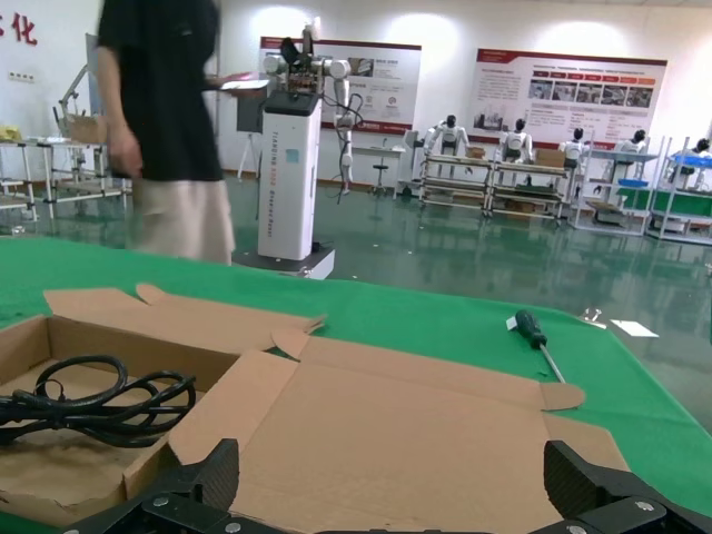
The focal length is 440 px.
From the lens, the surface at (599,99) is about 6.0 m away.
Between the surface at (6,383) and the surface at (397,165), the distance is 6.3 m.
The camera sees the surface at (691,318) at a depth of 3.1 m.
